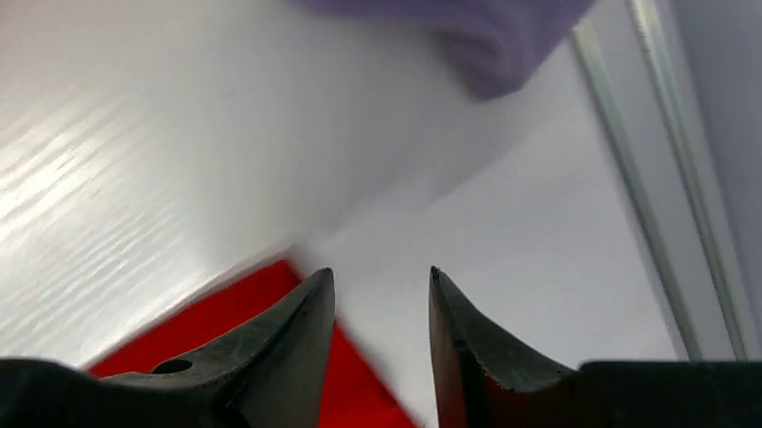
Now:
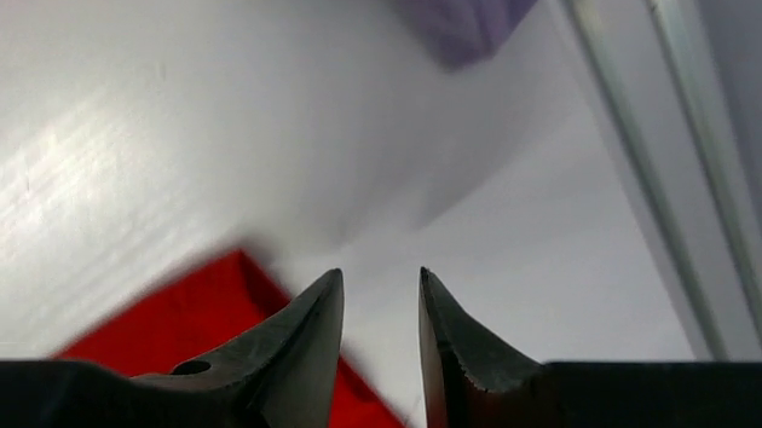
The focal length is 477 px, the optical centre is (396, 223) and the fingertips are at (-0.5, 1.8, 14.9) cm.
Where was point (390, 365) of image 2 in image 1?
[407, 368]
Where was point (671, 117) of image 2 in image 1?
[659, 144]
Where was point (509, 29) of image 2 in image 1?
[535, 64]
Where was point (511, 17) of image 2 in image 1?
[536, 54]
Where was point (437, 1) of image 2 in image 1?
[471, 39]
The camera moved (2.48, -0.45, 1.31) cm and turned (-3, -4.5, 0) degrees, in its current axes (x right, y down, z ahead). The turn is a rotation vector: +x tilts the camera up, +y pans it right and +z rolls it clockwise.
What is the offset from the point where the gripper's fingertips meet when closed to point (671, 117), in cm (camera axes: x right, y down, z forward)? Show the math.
Match in image 1: (659, 144)
Lens distortion: small
With the camera's turn undone = (659, 144) rotated by (3, 4.5, 0) degrees = (713, 114)
Shift in x = 713 - 671 = 42 px
Pixels from centre = 713 - 396 = 317 px
Depth = (focal length × move right - pixels from centre × move ahead) / shift = (477 × 2.48 - 317 × 1.31) / 42 = (1182.96 - 415.27) / 42 = 767.69 / 42 = 18.3 cm
Right of the camera = (x - centre x) × depth / focal length = (671 - 396) × 18.3 / 477 = 10.6 cm
Down from the camera = (y - centre y) × depth / focal length = (117 - 223) × 18.3 / 477 = -4.1 cm
From the fingertips = (right, down, depth) - fingertips = (10.6, -4.1, 18.3) - (-0.5, 1.8, 14.9) = (11.1, -5.9, 3.4) cm
Would the fingertips close on that exact spot? no
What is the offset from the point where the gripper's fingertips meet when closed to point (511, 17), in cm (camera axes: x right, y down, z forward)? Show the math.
Match in image 1: (536, 54)
Lens distortion: small
With the camera's turn undone = (536, 54) rotated by (3, 4.5, 0) degrees = (581, 20)
Shift in x = 581 - 511 = 70 px
Pixels from centre = 581 - 396 = 185 px
Depth = (focal length × move right - pixels from centre × move ahead) / shift = (477 × 2.48 - 185 × 1.31) / 70 = (1182.96 - 242.35) / 70 = 940.61 / 70 = 13.4 cm
Right of the camera = (x - centre x) × depth / focal length = (511 - 396) × 13.4 / 477 = 3.2 cm
Down from the camera = (y - centre y) × depth / focal length = (17 - 223) × 13.4 / 477 = -5.8 cm
From the fingertips = (right, down, depth) - fingertips = (3.2, -5.8, 13.4) - (-0.5, 1.8, 14.9) = (3.7, -7.6, -1.5) cm
Would the fingertips close on that exact spot? no
